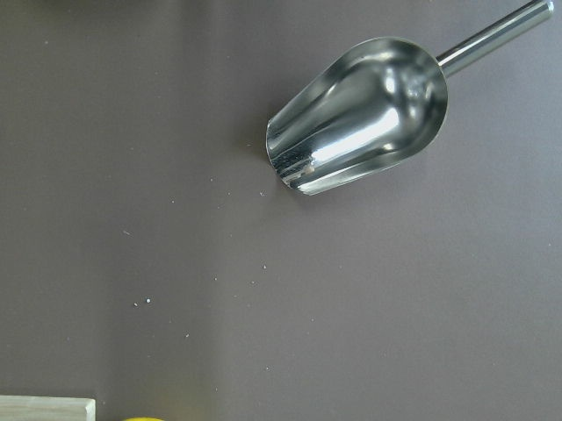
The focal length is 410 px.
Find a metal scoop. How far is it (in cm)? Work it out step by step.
Position in the image: (360, 114)
Opposite edges: (372, 38), (442, 122)
Size in pixels = √((442 - 372)² + (122 - 38)²) = 109 px
Actual size ≈ 8.4 cm
Depth = focal length · actual size / size in pixels = 410 · 8.4 / 109 = 31.6 cm
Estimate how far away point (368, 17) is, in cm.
35.2
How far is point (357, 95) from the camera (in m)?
0.325
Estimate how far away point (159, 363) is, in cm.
34.4
